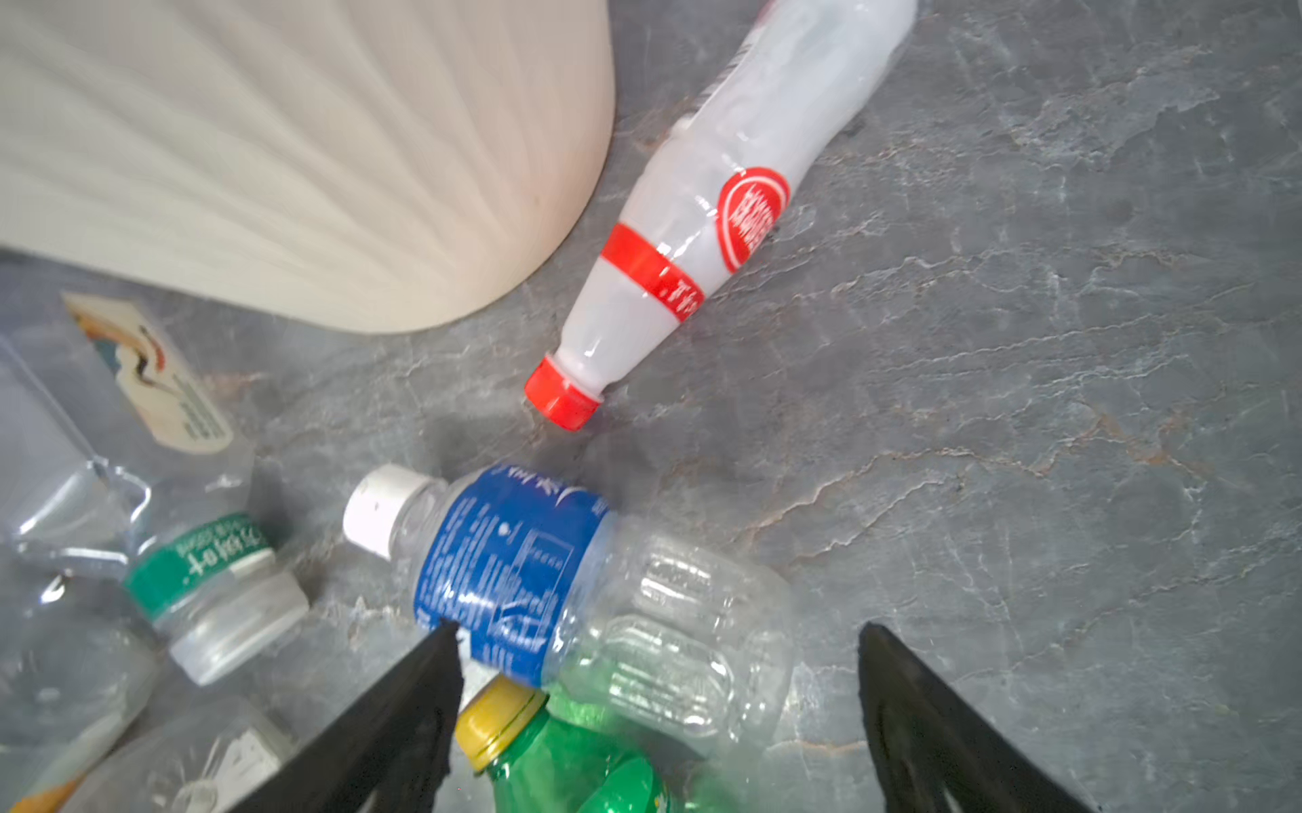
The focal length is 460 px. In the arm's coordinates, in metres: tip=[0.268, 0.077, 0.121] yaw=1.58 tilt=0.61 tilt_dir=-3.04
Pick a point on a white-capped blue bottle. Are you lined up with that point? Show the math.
White-capped blue bottle: pixel (590, 605)
Going straight down, the gripper lands at: (664, 583)
Gap right in the image: about -0.023 m
Gap up in the image: about -0.006 m
Image right, in the arm's axes = (cos(yaw), sin(yaw)) = (cos(1.58), sin(1.58)) = (-0.009, 1.000)
Image up, in the arm's axes = (-sin(yaw), cos(yaw)) = (-1.000, -0.009)
Move = gap right * image right + gap up * image up = -0.023 * (-0.009, 1.000) + (-0.006) * (-1.000, -0.009) = (0.006, -0.023) m
Target = tip + move = (0.268, 0.077) + (0.006, -0.023) = (0.274, 0.054) m
Distance to move = sqrt(0.006^2 + (-0.023)^2) = 0.024 m
Lined up (within 0.02 m)? 0.024 >= 0.02, so no
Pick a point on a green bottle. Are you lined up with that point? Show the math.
Green bottle: pixel (553, 766)
Going straight down, the gripper lands at: (664, 583)
Gap right in the image: about -0.041 m
Gap up in the image: about -0.063 m
Image right, in the arm's axes = (cos(yaw), sin(yaw)) = (cos(1.58), sin(1.58)) = (-0.009, 1.000)
Image up, in the arm's axes = (-sin(yaw), cos(yaw)) = (-1.000, -0.009)
Move = gap right * image right + gap up * image up = -0.041 * (-0.009, 1.000) + (-0.063) * (-1.000, -0.009) = (0.063, -0.040) m
Target = tip + move = (0.268, 0.077) + (0.063, -0.040) = (0.331, 0.037) m
Distance to move = sqrt(0.063^2 + (-0.040)^2) = 0.075 m
Lined up (within 0.02 m)? 0.075 >= 0.02, so no
